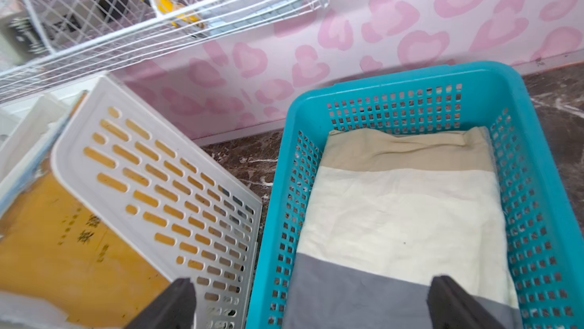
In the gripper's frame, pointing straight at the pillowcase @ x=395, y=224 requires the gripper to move down.
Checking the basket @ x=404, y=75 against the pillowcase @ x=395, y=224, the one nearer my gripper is the pillowcase.
